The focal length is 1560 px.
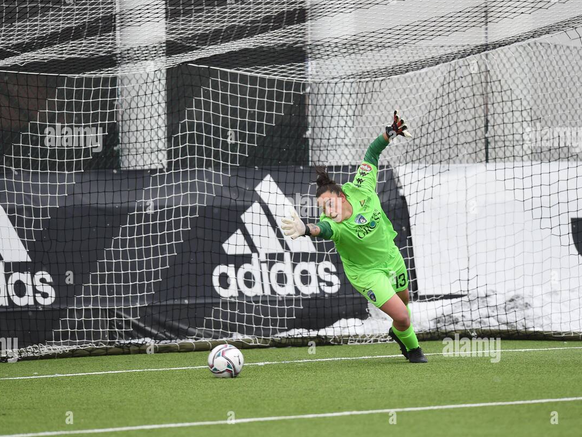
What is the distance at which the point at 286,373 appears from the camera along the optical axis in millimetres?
13787

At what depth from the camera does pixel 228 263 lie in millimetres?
18868

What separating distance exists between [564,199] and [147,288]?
5232 millimetres

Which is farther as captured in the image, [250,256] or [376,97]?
[376,97]

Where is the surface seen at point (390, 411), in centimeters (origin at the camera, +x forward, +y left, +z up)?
(952, -61, -118)

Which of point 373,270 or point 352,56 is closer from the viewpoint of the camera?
point 373,270

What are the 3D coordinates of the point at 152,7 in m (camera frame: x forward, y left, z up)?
(15.07, 1.33, 2.03)

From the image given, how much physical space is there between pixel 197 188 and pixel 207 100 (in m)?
1.75

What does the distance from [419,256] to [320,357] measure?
372cm

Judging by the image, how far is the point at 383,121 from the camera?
79.4 feet

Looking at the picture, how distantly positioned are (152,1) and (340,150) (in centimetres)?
844

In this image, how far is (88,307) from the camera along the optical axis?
18182 mm

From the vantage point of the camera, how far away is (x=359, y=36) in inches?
660

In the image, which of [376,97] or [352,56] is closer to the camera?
[352,56]

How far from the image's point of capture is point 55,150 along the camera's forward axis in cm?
2151

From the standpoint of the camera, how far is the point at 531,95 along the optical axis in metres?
23.3

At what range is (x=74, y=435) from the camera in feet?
29.1

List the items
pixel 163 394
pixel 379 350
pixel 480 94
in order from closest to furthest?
pixel 163 394
pixel 379 350
pixel 480 94

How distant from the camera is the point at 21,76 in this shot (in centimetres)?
2162

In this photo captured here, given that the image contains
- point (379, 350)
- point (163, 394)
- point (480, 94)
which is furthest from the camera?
point (480, 94)

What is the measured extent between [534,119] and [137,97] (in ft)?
19.2

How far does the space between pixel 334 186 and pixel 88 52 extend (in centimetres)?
377

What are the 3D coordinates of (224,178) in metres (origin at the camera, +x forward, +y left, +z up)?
(19.42, 0.82, 0.50)
